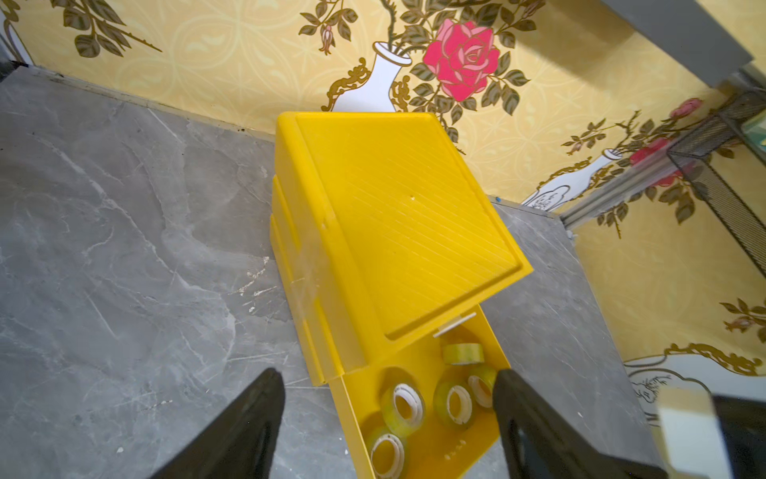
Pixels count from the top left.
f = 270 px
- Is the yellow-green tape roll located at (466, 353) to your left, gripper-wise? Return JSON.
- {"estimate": false}
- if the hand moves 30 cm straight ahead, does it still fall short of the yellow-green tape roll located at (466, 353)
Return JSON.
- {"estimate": false}
